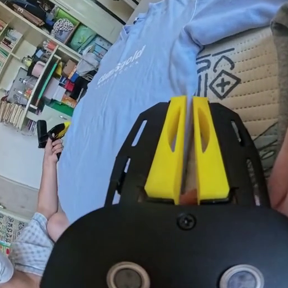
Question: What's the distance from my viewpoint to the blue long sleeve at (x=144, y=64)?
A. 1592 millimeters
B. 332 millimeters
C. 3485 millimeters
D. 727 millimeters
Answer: B

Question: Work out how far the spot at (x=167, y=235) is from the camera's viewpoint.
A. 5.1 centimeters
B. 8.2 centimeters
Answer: A

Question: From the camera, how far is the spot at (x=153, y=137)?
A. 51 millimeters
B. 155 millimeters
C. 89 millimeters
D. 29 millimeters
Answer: C

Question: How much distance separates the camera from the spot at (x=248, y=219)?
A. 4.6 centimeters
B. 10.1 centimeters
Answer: A

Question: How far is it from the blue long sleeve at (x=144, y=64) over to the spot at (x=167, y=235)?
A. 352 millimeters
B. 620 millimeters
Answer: A

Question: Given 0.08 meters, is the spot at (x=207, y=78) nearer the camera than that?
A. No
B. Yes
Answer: A

